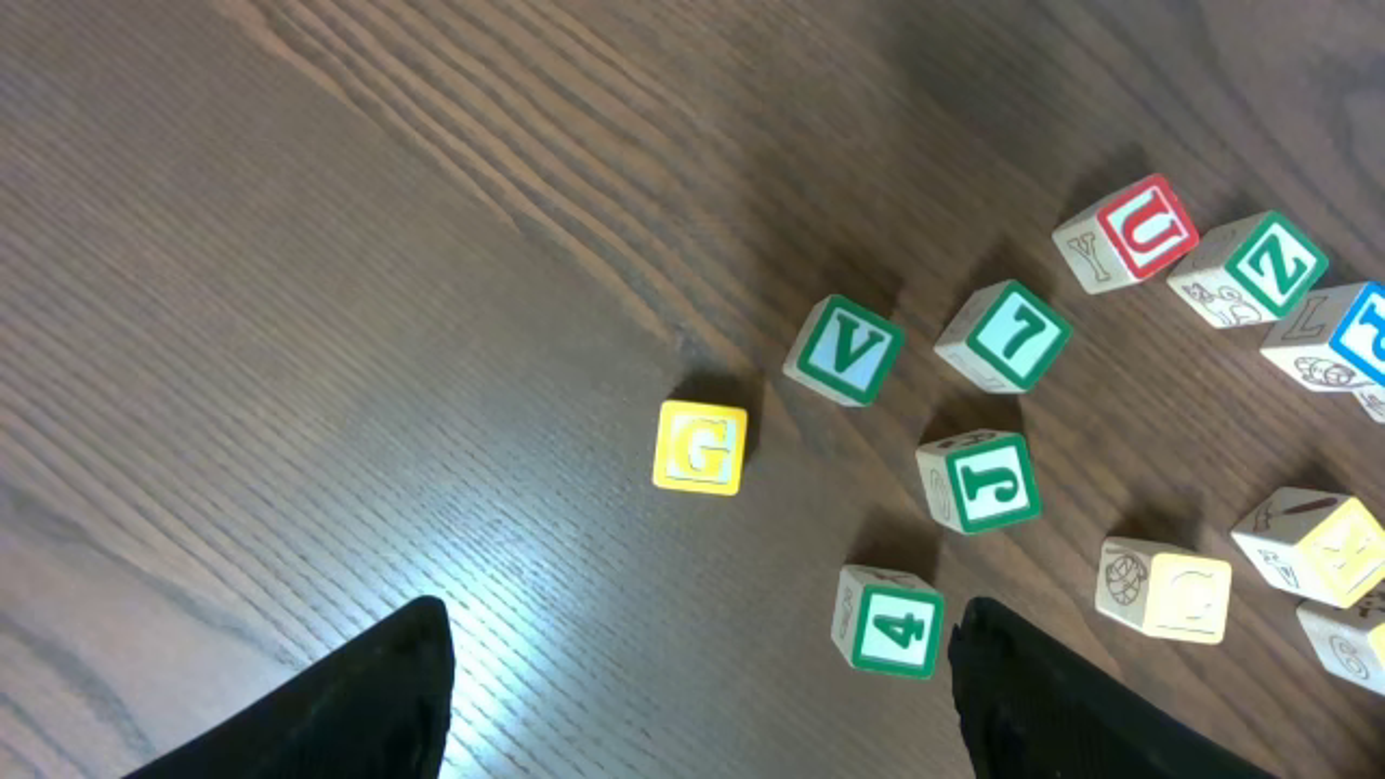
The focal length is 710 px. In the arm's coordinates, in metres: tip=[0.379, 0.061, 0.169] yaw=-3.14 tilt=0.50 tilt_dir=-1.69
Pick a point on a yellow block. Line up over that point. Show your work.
Yellow block: at (700, 453)
Spot straight below the gripper: (664, 494)
Gap right in the image ≈ 0.012 m
Gap up in the image ≈ 0.017 m
Image right, in the arm's axes = (cos(yaw), sin(yaw)) = (cos(-3.14), sin(-3.14)) = (-1.000, -0.002)
Image up, in the arm's axes = (-sin(yaw), cos(yaw)) = (0.002, -1.000)
Move = gap right × image right + gap up × image up = 0.012 × (-1.000, -0.002) + 0.017 × (0.002, -1.000) = (-0.012, -0.017) m
Goal = tip + move = (0.379, 0.061) + (-0.012, -0.017) = (0.367, 0.044) m
Length of the move = √((-0.012)² + (-0.017)²) = 0.021 m
Lined up already (within 0.02 m)? 0.021 ≥ 0.02, so no
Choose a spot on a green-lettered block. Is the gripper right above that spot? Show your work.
Green-lettered block: at (849, 345)
Spot straight below the gripper: (664, 494)
Gap right in the image ≈ 0.063 m
Gap up in the image ≈ 0.056 m
Image right, in the arm's axes = (cos(yaw), sin(yaw)) = (cos(-3.14), sin(-3.14)) = (-1.000, -0.002)
Image up, in the arm's axes = (-sin(yaw), cos(yaw)) = (0.002, -1.000)
Move = gap right × image right + gap up × image up = 0.063 × (-1.000, -0.002) + 0.056 × (0.002, -1.000) = (-0.063, -0.056) m
Goal = tip + move = (0.379, 0.061) + (-0.063, -0.056) = (0.316, 0.005) m
Length of the move = √((-0.063)² + (-0.056)²) = 0.084 m
Lined up (within 0.02 m)? 0.084 ≥ 0.02, so no
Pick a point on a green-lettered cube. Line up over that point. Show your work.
Green-lettered cube: at (888, 617)
Spot straight below the gripper: (664, 494)
Gap right in the image ≈ 0.079 m
Gap up in the image ≈ -0.040 m
Image right, in the arm's axes = (cos(yaw), sin(yaw)) = (cos(-3.14), sin(-3.14)) = (-1.000, -0.002)
Image up, in the arm's axes = (-sin(yaw), cos(yaw)) = (0.002, -1.000)
Move = gap right × image right + gap up × image up = 0.079 × (-1.000, -0.002) + (-0.040) × (0.002, -1.000) = (-0.079, 0.040) m
Goal = tip + move = (0.379, 0.061) + (-0.079, 0.040) = (0.300, 0.101) m
Length of the move = √((-0.079)² + 0.040²) = 0.089 m
Lined up already (within 0.02 m)? 0.089 ≥ 0.02, so no
